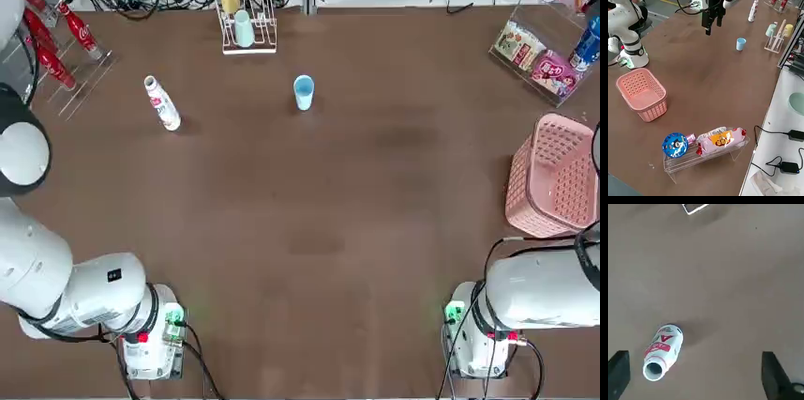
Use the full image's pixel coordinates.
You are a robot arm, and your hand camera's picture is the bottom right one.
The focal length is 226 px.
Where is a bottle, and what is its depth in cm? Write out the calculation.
Pixel: (662, 350)
Endpoints: (649, 345), (676, 360)
Size in the image = √((676 − 649)² + (360 − 345)²) = 31 px
True size ≈ 6.1 cm
Depth = focal length × true size / size in the image = 226 × 6.1 / 31 = 44.5 cm
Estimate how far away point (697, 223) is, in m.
0.56
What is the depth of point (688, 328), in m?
0.57
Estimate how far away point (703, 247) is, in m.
0.56
